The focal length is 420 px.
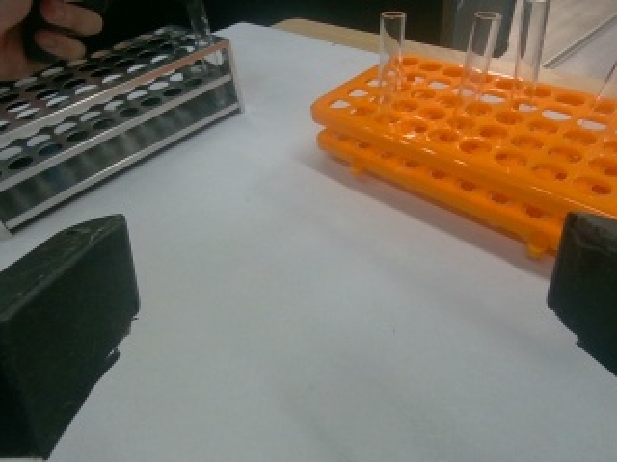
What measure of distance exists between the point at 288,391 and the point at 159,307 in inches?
3.94

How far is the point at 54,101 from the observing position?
0.33 meters

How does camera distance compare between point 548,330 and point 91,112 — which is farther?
point 91,112

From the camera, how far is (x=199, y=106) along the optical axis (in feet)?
1.33

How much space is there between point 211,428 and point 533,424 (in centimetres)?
14.6

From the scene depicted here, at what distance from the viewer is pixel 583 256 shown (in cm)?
7.5

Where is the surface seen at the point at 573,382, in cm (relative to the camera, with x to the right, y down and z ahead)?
(12.4, 7.1, 19.4)

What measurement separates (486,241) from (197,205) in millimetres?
210

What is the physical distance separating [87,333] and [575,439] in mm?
198

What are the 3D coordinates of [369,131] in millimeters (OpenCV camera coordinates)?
(43, -70, 294)

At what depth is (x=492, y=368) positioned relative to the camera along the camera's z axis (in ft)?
0.67

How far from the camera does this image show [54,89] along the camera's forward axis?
341 millimetres

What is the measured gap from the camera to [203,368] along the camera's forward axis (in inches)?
8.70

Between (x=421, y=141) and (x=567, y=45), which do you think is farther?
(x=567, y=45)

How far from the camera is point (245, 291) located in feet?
0.84

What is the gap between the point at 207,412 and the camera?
0.20 meters

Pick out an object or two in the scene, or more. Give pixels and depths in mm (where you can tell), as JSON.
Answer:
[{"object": "metal rack", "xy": [97, 106]}, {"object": "orange rack", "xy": [521, 145], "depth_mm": 264}]

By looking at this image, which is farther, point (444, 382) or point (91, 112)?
point (91, 112)
